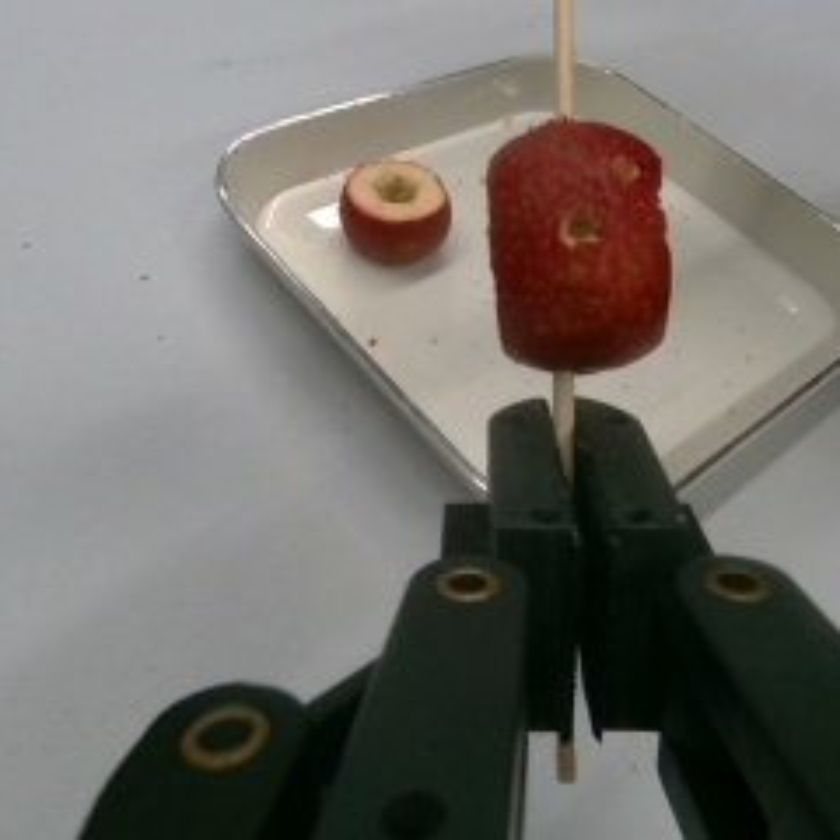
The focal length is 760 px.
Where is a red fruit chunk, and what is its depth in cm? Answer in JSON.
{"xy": [579, 250], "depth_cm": 8.2}
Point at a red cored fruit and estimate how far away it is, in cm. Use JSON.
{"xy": [393, 197], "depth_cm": 20.8}
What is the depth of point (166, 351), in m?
0.182
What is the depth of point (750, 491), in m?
0.184
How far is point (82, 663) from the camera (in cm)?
13.6
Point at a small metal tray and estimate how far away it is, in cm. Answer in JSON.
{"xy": [785, 292], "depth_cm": 22.9}
